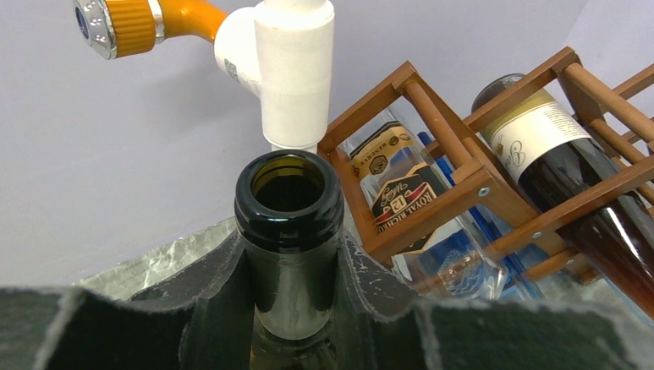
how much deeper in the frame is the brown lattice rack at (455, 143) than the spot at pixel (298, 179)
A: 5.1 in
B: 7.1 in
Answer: A
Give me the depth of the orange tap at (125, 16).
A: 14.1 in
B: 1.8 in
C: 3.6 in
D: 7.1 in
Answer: D
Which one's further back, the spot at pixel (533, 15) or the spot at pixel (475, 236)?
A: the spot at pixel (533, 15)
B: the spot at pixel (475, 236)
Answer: A
